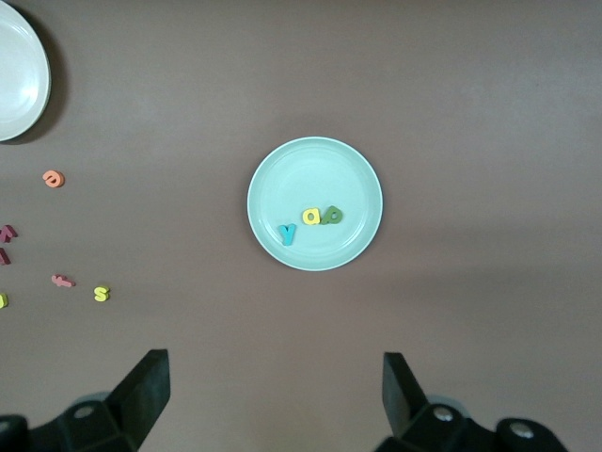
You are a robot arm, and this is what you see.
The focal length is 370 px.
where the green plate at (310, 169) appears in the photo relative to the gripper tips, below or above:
above
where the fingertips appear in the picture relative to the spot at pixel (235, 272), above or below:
below
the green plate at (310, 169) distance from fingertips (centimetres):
40.9
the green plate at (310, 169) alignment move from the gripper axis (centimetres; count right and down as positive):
2.6, -10.1
